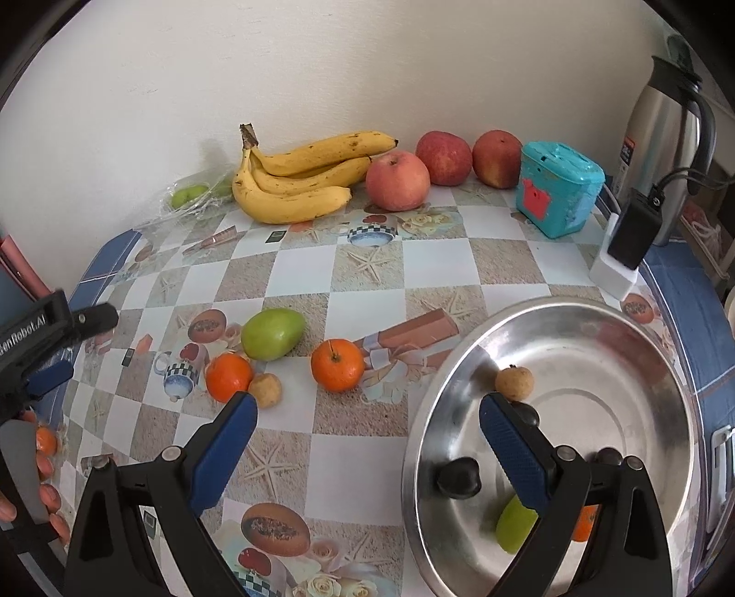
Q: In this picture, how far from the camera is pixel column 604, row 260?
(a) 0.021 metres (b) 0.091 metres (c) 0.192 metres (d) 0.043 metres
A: c
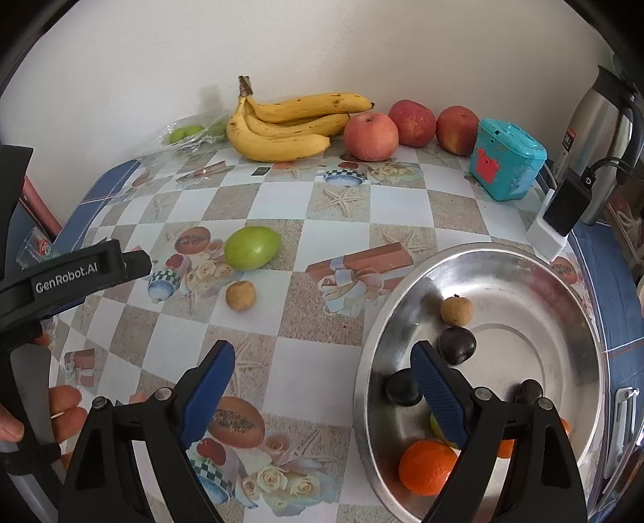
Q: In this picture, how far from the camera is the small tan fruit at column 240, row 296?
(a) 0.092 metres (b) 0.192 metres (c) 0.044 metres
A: b
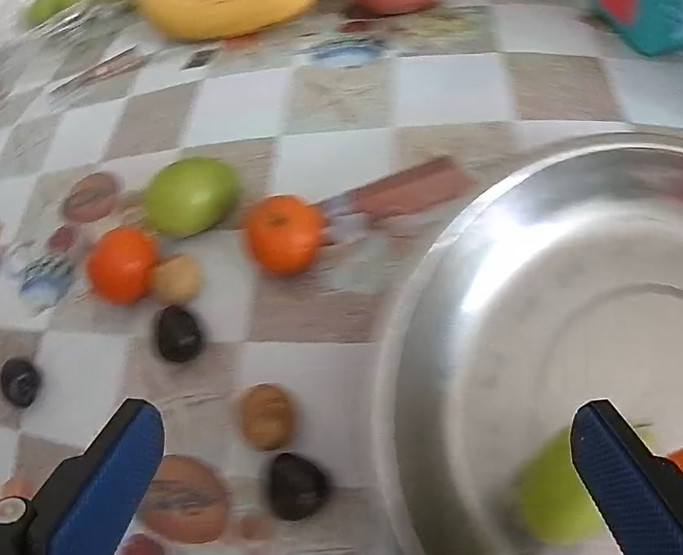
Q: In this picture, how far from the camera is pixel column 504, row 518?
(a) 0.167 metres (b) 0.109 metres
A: a
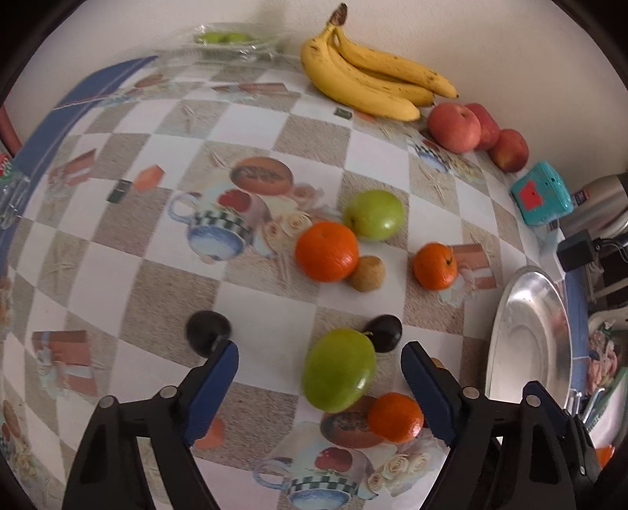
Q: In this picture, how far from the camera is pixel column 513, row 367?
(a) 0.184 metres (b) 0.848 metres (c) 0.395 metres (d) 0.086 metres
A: a
